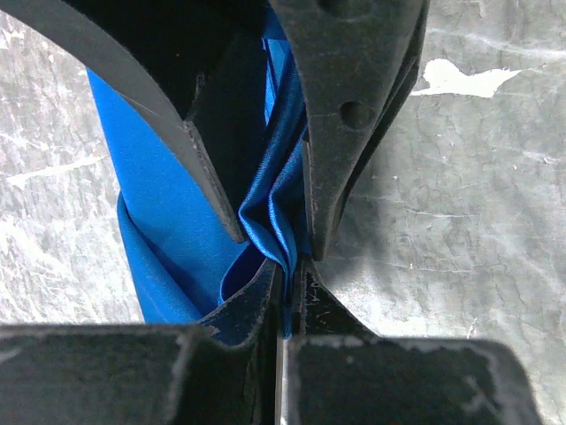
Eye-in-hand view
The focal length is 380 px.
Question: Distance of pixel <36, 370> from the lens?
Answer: 3.3 cm

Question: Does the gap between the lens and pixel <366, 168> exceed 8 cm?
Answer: yes

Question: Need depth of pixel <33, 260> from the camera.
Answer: 28.9 cm

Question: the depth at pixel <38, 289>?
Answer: 29.0 cm

